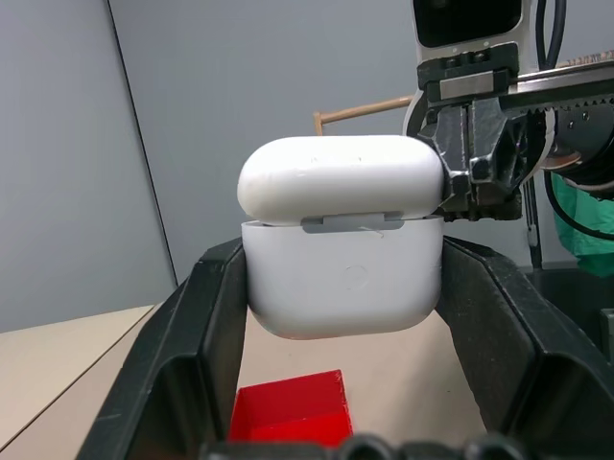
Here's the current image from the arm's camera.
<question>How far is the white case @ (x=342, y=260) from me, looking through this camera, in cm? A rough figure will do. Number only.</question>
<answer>8</answer>
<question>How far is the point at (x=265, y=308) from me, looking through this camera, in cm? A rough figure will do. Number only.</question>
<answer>9</answer>
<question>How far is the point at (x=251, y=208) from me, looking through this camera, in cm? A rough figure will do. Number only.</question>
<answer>8</answer>
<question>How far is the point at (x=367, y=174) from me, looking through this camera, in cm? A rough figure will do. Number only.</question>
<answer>8</answer>
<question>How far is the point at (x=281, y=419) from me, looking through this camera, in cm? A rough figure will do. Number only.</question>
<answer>25</answer>
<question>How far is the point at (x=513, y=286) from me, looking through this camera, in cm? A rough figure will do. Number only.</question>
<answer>7</answer>
